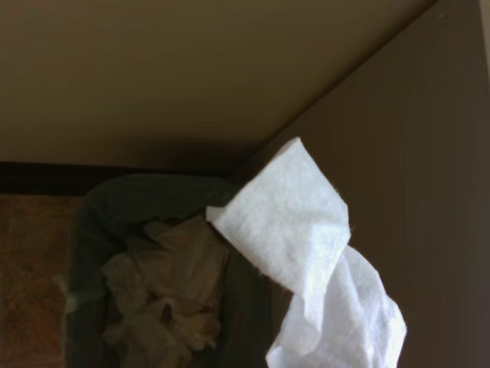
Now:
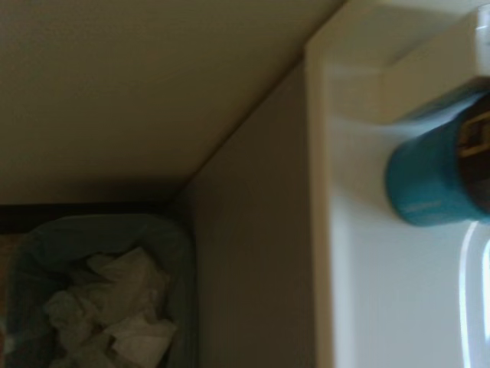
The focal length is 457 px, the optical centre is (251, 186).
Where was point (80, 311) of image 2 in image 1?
[136, 277]
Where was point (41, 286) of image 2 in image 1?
[100, 247]
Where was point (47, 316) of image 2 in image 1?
[103, 279]
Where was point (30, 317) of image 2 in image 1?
[88, 278]
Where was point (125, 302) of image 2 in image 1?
[183, 271]
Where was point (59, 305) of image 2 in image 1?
[116, 269]
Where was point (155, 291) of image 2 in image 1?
[215, 262]
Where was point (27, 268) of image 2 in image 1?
[89, 226]
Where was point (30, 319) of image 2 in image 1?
[88, 280]
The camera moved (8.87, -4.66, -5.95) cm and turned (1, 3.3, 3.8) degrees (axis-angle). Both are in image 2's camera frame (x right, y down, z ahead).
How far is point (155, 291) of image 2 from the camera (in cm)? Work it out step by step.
Match in image 1: (215, 262)
Lens distortion: small
Corrected for the turn = (215, 262) rotated by (-1, -3.3, -3.8) degrees = (194, 274)
Parallax in x = 194 - 155 = 39 px
Pixels from centre = 194 - 251 = -57 px
Depth = (focal length × move right - pixels from centre × move ahead) / parallax = (457 × 8.87 - (-57) × (-5.95)) / 39 = (4053.59 - 339.15) / 39 = 3714.44 / 39 = 95.2 cm
